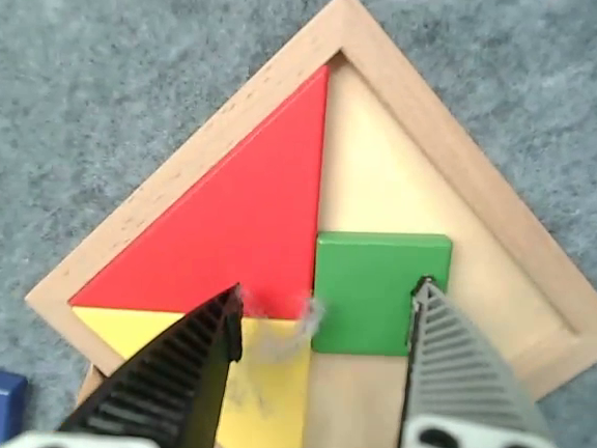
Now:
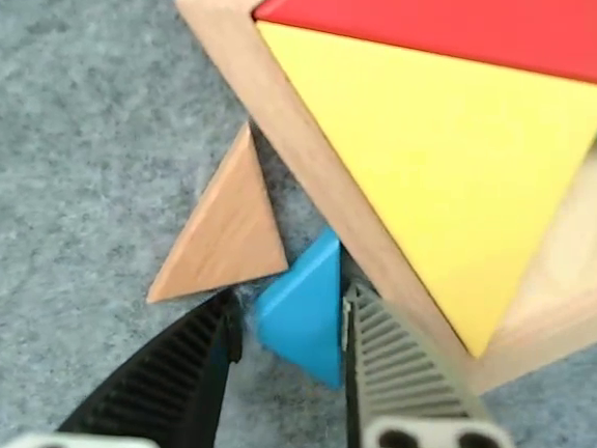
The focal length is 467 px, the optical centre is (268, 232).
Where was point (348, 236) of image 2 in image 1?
hidden
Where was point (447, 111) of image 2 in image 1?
hidden
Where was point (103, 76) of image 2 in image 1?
[2, 331]
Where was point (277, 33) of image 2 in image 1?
[81, 311]
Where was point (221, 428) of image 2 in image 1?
out of view
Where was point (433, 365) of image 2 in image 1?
on the gripper
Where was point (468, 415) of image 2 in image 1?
on the gripper
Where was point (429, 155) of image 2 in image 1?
hidden
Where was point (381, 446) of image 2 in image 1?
on the gripper
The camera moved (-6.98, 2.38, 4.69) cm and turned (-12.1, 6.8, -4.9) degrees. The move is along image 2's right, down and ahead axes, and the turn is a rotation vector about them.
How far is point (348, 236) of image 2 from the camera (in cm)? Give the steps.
In image 1: hidden, so can't triangulate
Depth by eye ≈ 10.1 cm
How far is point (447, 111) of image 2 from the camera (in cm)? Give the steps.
In image 1: hidden, so can't triangulate
Depth by eye ≈ 8.8 cm
